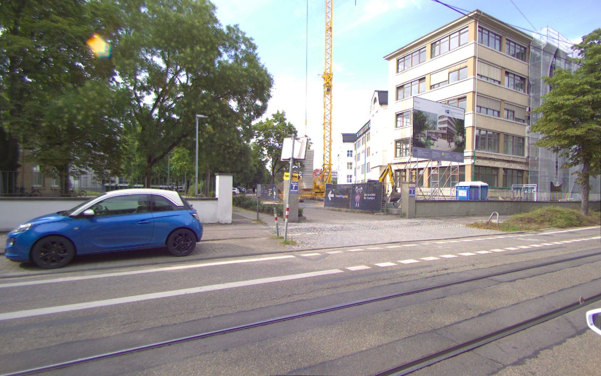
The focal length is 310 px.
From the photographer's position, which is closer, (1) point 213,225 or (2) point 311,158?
(1) point 213,225

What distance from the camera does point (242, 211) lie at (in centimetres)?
1630

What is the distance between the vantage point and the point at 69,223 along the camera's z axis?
19.6ft

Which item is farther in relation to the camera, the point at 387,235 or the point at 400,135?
the point at 400,135

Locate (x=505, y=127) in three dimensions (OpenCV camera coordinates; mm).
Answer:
(25457, -7622, 38775)

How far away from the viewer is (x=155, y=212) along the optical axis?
678 centimetres

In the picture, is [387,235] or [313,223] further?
[313,223]

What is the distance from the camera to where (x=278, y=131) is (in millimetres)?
40822

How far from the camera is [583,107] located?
680 inches

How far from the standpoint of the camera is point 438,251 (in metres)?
7.82

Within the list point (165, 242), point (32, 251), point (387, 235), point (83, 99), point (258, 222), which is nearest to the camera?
point (32, 251)

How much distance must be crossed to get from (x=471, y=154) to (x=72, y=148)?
121ft

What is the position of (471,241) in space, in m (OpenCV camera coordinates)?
(5.33, 1.54, 9.73)

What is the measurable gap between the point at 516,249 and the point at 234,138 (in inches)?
576

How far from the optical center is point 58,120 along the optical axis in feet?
47.1

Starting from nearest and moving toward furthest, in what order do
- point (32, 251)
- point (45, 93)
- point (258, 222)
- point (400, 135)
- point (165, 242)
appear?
point (32, 251), point (165, 242), point (258, 222), point (45, 93), point (400, 135)

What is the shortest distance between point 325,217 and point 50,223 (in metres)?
11.1

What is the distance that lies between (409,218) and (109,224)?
13564mm

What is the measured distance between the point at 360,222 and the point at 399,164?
3280 cm

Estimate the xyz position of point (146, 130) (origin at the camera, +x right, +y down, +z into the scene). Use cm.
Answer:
(-855, -313, 1679)

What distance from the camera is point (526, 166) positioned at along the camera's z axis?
41456 millimetres

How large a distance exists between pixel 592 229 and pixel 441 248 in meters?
10.4

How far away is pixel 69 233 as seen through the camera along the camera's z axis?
5.96 meters
